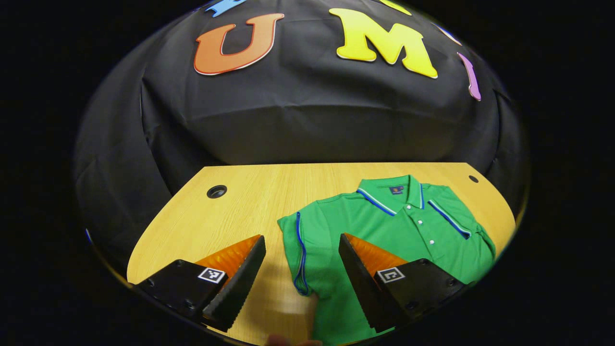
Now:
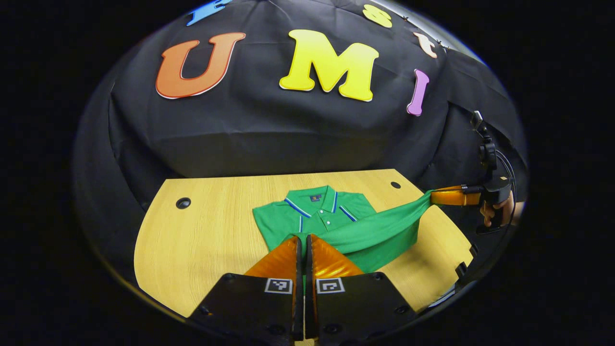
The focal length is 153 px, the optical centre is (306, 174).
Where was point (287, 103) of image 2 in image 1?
[350, 73]
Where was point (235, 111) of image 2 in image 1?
[288, 82]
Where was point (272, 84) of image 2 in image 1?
[328, 54]
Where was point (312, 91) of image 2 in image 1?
[375, 62]
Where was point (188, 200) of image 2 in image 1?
[224, 188]
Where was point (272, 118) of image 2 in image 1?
[336, 89]
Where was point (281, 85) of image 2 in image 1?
[340, 55]
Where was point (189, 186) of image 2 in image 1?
[228, 173]
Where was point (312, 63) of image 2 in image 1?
[366, 36]
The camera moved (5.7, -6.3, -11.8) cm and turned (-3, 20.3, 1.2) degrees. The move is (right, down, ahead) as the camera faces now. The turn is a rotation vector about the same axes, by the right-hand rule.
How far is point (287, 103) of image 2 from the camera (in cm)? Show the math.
In image 1: (350, 73)
Lens distortion: too large to triangulate
Estimated depth ≈ 41.7 cm
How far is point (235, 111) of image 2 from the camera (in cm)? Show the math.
In image 1: (288, 82)
Lens distortion: too large to triangulate
Estimated depth ≈ 38.6 cm
